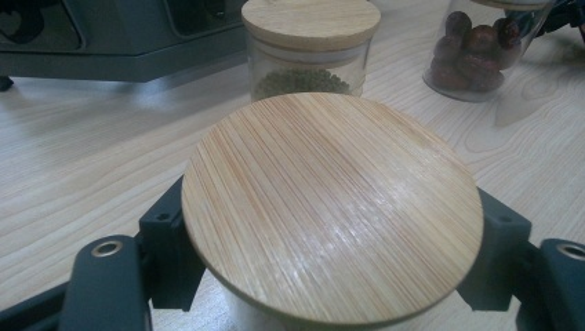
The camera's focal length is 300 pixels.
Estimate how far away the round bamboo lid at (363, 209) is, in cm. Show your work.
Actual span ≈ 6.7 cm
Edge pixels: (182, 209), (482, 209)
Apparent span = 482 − 182 = 300 px
Distance from the camera = focal length × actual span / apparent span = 300 × 6.7 / 300 = 6.7 cm
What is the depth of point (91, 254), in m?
0.07
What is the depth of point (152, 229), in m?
0.07
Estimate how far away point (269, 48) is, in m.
0.13
